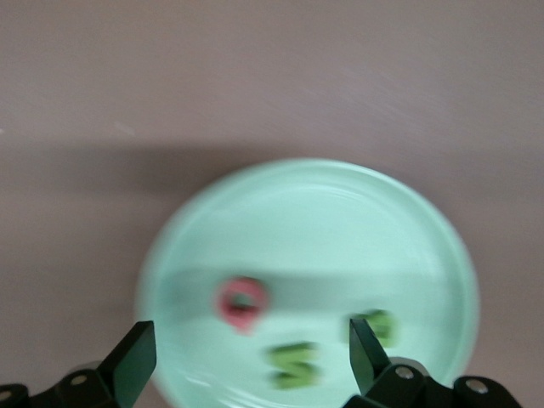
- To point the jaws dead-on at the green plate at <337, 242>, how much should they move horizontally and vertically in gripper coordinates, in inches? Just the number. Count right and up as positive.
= (2.0, 1.2)
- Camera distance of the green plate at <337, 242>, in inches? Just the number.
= 8.1
